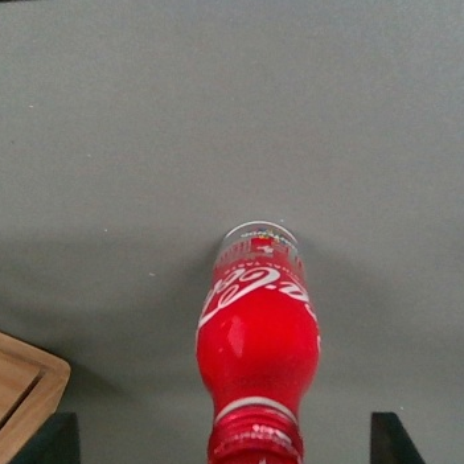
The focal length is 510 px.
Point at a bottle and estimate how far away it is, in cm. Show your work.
Location: (258, 324)
Edges: (200, 371), (315, 371)
Apparent size = 315 − 200 = 115 px
True size ≈ 4.4 cm
Distance from the camera = focal length × true size ÷ apparent size = 510 × 4.4 ÷ 115 = 19.5 cm
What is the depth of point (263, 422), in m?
0.15
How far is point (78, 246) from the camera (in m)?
0.31
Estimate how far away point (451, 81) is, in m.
0.28
